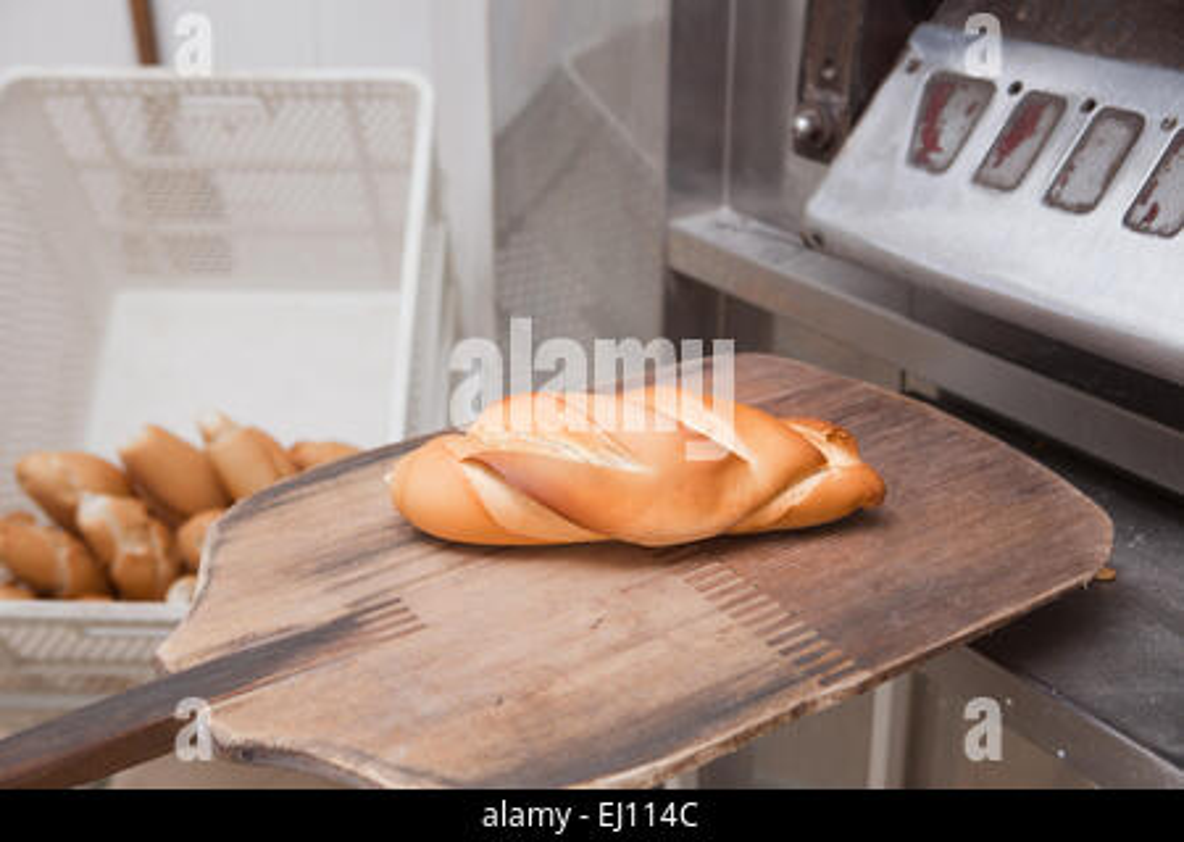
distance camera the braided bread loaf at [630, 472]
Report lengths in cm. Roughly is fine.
It's roughly 87 cm from the lens.
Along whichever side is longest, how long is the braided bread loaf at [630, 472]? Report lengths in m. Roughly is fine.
About 0.24 m, I think.
